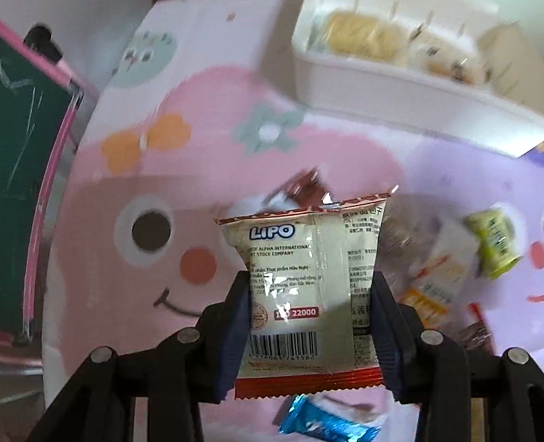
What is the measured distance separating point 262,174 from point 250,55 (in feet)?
0.562

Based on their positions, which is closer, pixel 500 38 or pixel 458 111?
pixel 458 111

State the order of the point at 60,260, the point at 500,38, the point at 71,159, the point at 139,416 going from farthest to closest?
the point at 71,159 → the point at 500,38 → the point at 60,260 → the point at 139,416

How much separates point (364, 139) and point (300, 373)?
0.817 ft

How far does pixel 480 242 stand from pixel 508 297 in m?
0.071

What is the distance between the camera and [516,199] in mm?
264

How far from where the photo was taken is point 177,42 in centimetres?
35.3

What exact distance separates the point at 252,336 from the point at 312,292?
29mm

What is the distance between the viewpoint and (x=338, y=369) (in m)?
0.106

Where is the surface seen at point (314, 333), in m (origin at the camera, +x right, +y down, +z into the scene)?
(0.015, 0.042, 0.107)

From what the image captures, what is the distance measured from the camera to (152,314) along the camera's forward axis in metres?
0.247

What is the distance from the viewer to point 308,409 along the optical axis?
204 mm

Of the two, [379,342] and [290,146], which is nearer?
[379,342]

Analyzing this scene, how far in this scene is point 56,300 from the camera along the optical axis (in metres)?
0.251

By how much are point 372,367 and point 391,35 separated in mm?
333

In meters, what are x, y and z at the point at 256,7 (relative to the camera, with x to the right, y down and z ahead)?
(-0.033, -0.322, 0.373)

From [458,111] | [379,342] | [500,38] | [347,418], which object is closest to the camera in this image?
[379,342]

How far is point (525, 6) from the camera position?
1.616ft

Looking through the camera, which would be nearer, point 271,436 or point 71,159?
point 271,436

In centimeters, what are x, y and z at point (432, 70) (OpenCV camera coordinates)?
(18.2, -17.3, 27.9)

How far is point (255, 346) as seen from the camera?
0.356ft

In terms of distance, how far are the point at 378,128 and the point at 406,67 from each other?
90 mm

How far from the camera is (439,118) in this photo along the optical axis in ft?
0.851
